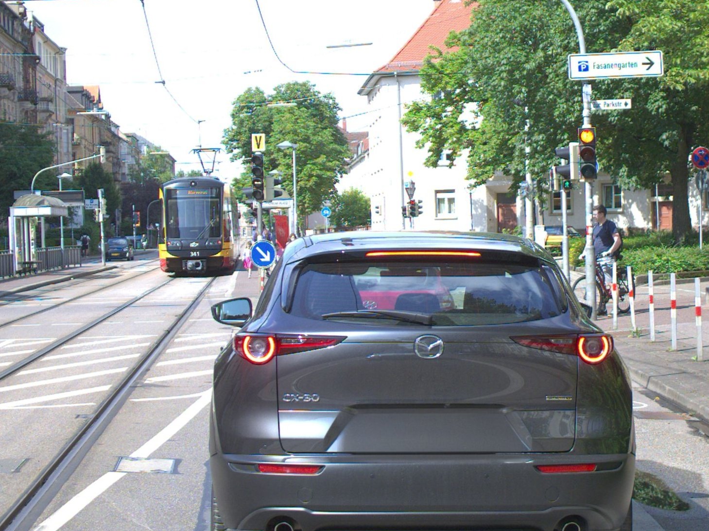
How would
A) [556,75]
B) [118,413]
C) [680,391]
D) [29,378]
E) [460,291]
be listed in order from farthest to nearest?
[556,75]
[29,378]
[680,391]
[118,413]
[460,291]

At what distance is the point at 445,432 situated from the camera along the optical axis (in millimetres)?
6635

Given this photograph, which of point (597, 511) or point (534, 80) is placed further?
point (534, 80)

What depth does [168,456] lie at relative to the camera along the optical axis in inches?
451

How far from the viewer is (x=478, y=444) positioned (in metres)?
6.60

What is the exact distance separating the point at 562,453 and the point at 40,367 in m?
13.3

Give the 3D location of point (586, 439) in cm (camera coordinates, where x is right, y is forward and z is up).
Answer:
(91, 650, -67)

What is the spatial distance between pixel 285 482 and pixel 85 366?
12.8m

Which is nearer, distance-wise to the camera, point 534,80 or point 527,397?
point 527,397

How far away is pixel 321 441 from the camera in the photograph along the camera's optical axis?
6.51 meters

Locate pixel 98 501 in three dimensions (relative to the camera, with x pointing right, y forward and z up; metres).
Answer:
(-1.43, 9.35, -1.31)

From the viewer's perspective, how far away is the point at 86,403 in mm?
15040

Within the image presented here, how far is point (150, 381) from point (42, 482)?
681 cm

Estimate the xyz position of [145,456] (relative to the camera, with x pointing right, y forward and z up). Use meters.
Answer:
(-1.43, 11.42, -1.30)

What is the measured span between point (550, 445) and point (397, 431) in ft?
1.99

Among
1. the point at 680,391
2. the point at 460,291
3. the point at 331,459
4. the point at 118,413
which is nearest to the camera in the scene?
the point at 331,459

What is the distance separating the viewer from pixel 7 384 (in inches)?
675

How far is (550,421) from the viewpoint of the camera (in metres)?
6.49

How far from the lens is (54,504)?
938 centimetres

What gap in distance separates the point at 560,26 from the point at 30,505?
38386 millimetres

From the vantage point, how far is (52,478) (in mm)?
10302

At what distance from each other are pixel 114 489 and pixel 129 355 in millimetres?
10522

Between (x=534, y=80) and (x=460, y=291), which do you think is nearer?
(x=460, y=291)
